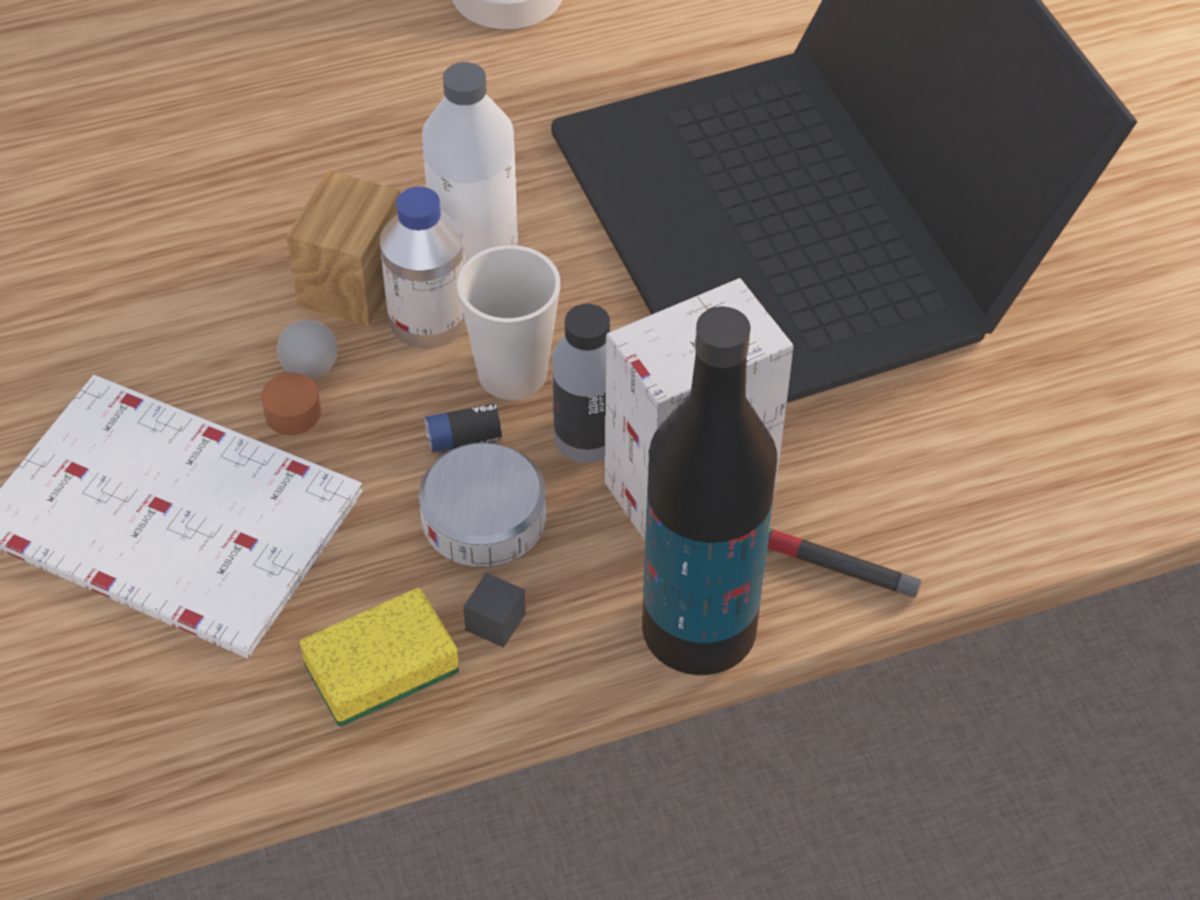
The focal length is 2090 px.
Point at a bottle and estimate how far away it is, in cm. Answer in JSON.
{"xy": [472, 160], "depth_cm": 146.5}
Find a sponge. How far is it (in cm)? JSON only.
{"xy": [379, 656], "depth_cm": 133.0}
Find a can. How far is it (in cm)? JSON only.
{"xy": [483, 504], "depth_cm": 139.5}
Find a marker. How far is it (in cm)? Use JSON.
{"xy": [844, 563], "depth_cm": 139.5}
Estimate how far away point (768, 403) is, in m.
1.354
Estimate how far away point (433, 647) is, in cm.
133.4
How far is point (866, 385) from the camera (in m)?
1.505
